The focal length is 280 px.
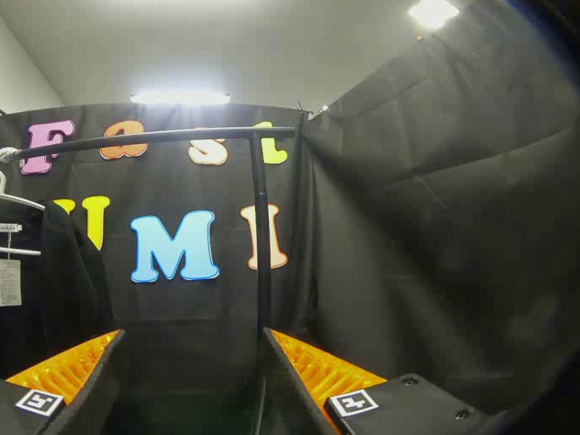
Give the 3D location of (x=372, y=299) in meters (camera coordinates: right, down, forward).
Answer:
(0.291, 0.295, 0.845)

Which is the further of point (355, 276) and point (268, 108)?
point (268, 108)

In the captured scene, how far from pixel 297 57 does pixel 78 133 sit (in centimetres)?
238.5

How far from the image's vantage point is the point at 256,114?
1351 mm

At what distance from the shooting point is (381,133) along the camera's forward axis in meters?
0.915

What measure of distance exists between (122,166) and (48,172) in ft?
1.198

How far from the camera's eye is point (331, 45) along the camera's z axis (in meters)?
2.316

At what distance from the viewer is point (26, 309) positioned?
0.264 metres

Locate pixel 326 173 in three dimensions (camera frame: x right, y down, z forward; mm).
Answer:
(166, -215, 1187)

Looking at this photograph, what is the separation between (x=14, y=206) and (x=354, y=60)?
3.244m

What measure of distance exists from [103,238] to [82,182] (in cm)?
31.0

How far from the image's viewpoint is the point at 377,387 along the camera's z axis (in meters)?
0.081

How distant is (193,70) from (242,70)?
528mm

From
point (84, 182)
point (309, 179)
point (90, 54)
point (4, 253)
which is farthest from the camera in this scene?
point (90, 54)

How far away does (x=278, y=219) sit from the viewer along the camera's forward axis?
44.65 inches

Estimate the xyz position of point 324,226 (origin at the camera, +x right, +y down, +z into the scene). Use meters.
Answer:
(0.141, 0.042, 1.099)

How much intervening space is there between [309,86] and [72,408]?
3458mm

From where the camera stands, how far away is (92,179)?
91.4cm

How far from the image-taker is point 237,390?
0.869m

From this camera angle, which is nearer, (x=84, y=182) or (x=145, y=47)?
(x=84, y=182)

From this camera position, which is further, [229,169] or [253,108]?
[253,108]

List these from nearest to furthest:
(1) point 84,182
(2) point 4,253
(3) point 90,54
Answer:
(2) point 4,253
(1) point 84,182
(3) point 90,54

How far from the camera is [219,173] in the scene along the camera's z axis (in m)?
1.127
